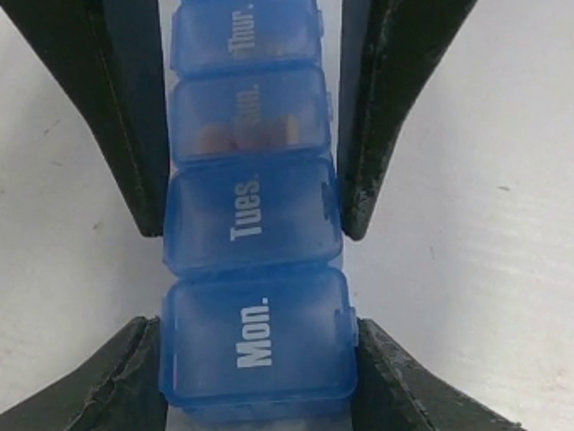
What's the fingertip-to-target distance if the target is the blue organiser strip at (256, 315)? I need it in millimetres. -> 17 millimetres.
